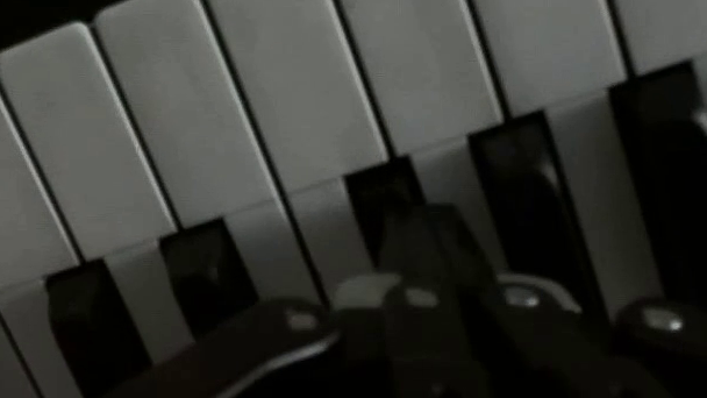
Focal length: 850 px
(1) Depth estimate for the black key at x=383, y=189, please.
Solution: 0.174 metres
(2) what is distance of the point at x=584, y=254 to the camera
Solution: 0.177 metres
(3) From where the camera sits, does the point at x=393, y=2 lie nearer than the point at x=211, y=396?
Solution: no
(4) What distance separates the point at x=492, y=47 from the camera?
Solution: 0.164 metres
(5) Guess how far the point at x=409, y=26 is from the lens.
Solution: 0.163 metres
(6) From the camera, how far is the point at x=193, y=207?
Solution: 0.177 metres
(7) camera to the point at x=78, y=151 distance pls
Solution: 0.174 metres
